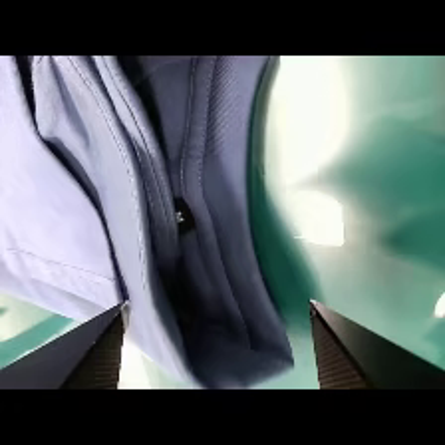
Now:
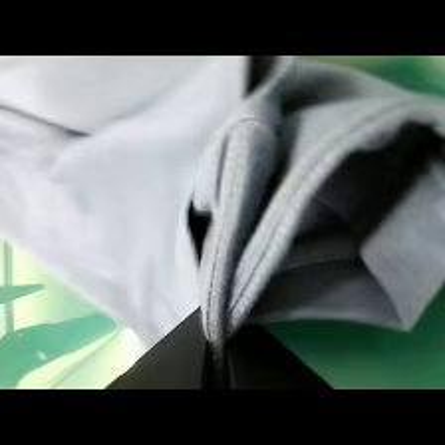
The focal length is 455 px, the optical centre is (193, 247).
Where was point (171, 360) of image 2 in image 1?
on the gripper
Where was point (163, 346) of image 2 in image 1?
on the gripper
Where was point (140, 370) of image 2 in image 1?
on the gripper
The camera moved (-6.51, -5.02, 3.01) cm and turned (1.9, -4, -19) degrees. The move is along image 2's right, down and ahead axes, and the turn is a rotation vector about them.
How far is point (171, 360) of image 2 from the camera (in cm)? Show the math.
In image 1: it moves with the camera, so can't triangulate
Estimated depth ≈ 11.6 cm
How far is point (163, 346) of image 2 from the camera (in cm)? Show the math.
In image 1: it moves with the camera, so can't triangulate
Estimated depth ≈ 12.7 cm
